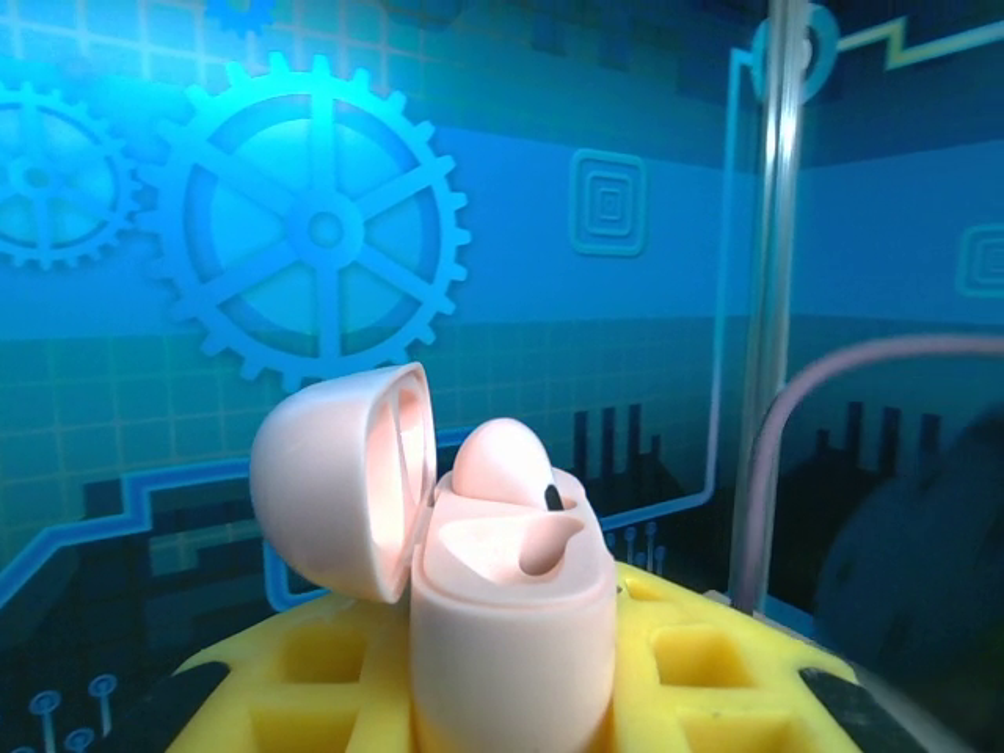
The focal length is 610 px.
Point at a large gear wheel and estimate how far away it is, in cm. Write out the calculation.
Pixel: (298, 258)
Edge pixels: (166, 252), (445, 180)
Size in the image = √((445 − 166)² + (252 − 180)²) = 288 px
Real size ≈ 25.4 cm
Distance = focal length × real size ÷ size in the image = 610 × 25.4 ÷ 288 = 53.8 cm
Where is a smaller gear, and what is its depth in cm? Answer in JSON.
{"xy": [245, 24], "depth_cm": 48.1}
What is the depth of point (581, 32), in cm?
65.0
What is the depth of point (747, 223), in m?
0.826
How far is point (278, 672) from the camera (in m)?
0.068
